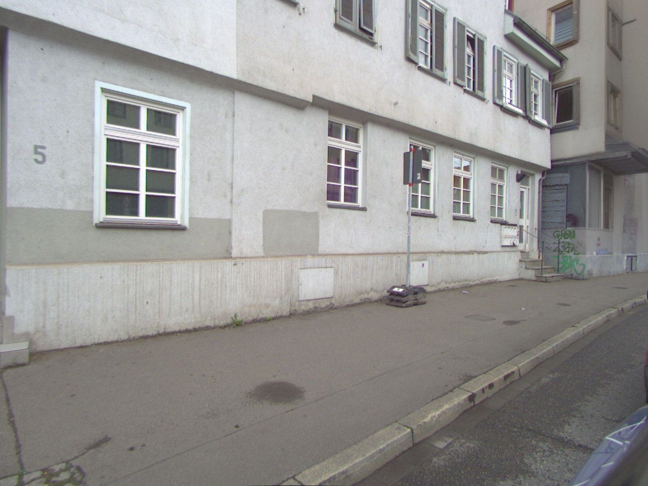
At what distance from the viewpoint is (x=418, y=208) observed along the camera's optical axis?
9483mm

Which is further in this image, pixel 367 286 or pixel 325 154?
pixel 367 286

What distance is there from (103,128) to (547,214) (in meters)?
14.8

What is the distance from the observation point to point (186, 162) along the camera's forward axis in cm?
547

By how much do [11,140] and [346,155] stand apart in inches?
209

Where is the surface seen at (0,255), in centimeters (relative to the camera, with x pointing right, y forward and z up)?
(-372, 437, -14)

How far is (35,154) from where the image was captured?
13.9 feet

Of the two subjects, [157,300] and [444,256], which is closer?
[157,300]

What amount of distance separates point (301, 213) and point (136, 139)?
2.84 metres

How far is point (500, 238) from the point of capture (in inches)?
479

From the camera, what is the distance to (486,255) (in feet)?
36.9

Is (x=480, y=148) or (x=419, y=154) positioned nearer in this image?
(x=419, y=154)

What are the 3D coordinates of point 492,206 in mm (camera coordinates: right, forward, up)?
(4765, 11814, 997)

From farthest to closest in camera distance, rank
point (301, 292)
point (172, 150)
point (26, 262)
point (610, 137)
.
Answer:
1. point (610, 137)
2. point (301, 292)
3. point (172, 150)
4. point (26, 262)

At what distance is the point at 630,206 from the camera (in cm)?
1577

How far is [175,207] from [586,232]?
13.7 metres

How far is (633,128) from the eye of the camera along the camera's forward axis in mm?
15586

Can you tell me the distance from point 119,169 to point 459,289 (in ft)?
26.5

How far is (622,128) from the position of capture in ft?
49.8

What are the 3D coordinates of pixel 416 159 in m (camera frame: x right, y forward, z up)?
(1.80, 7.98, 1.56)

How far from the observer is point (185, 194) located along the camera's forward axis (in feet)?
18.0

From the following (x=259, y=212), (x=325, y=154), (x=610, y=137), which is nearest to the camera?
(x=259, y=212)

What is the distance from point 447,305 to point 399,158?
121 inches
